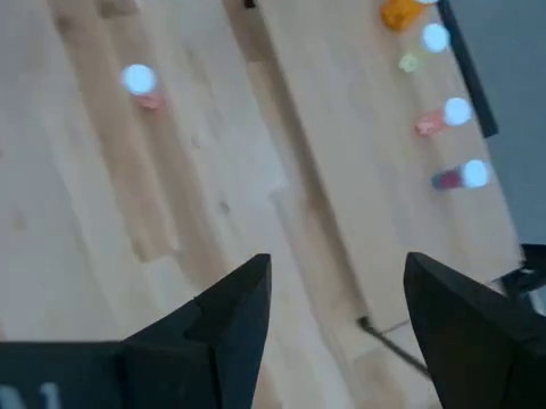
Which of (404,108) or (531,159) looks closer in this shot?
(404,108)

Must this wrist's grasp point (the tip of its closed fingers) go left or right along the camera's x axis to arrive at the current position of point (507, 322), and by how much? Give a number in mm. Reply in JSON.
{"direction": "right", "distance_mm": 22}

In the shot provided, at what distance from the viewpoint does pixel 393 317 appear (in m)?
0.383

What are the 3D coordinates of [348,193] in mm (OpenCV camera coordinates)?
(81, -11, 388)

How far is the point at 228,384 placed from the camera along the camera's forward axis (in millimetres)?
69

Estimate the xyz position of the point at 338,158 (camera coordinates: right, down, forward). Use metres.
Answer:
(0.070, -0.049, 0.390)

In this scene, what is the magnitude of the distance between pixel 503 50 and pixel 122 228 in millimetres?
1699

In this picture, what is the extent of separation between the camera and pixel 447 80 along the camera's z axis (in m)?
0.413

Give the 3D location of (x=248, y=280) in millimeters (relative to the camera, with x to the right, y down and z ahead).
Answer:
(-5, 18, 87)

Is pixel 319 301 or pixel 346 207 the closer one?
pixel 346 207

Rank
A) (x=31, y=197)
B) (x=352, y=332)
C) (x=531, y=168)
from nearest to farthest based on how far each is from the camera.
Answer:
(x=31, y=197)
(x=352, y=332)
(x=531, y=168)

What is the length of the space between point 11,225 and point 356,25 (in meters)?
0.412

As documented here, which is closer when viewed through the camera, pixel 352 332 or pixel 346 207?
pixel 346 207

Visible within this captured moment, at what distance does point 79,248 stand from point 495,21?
1781mm

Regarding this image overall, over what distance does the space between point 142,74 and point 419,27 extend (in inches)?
12.15

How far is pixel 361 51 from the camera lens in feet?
1.322

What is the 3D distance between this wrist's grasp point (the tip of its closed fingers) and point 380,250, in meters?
0.297

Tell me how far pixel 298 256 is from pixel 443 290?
34.6 centimetres

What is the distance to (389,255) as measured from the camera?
38.9 centimetres

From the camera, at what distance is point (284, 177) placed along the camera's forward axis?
425 mm

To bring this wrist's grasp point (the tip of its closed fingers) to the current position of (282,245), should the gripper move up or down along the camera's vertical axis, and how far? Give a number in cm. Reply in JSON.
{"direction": "down", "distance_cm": 2.8}

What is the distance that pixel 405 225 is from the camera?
0.394 m

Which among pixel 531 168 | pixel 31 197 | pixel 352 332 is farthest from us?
pixel 531 168

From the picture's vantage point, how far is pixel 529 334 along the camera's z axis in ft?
0.187

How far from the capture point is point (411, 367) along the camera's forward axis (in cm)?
42.8

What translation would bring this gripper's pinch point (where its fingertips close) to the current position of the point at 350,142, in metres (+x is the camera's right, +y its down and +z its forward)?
(0.065, -0.086, 0.285)

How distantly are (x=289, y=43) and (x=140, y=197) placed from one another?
0.741ft
